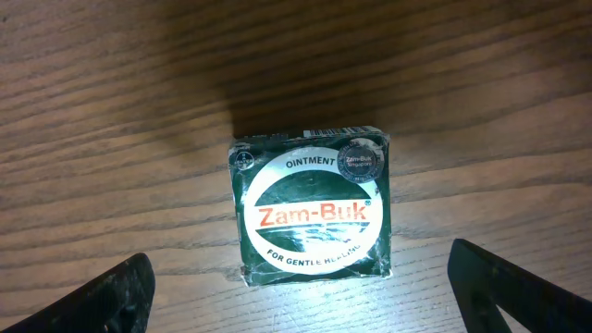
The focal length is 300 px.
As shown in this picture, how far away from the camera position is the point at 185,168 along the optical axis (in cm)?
14.3

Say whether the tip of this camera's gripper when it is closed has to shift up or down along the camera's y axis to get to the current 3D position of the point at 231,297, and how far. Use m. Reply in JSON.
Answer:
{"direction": "down", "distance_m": 0.035}

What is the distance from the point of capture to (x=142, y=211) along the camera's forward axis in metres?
0.149

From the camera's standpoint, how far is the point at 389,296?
154mm

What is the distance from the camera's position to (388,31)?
127 millimetres

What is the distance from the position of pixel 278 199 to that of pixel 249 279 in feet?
0.122

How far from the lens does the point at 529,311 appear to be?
6.4cm

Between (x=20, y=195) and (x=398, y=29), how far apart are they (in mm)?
196

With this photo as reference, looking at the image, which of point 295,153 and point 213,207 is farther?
point 213,207

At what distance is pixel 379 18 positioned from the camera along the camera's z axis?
0.126m

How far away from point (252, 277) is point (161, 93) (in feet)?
0.297

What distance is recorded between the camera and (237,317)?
0.160 meters

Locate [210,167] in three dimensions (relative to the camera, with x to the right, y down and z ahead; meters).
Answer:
(-0.039, 0.001, 0.142)

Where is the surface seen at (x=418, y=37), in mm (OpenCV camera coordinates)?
(53, -54, 127)

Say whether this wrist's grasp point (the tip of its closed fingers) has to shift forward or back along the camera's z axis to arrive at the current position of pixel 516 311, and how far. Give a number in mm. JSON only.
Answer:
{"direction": "back", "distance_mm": 27}

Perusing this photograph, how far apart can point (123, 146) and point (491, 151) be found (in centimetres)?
17.1

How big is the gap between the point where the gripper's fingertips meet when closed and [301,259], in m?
0.030

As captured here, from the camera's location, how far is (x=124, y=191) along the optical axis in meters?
0.146

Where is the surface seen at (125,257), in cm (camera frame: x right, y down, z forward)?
(-8.7, 4.8, 15.5)

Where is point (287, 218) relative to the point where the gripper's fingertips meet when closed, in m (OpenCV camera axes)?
(-0.002, -0.013, 0.027)

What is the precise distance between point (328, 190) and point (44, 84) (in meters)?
0.138

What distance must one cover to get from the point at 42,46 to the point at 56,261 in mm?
107

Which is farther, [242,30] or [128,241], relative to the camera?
[128,241]

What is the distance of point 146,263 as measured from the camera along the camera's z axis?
9.3 cm

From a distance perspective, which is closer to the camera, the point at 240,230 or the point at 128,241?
the point at 240,230
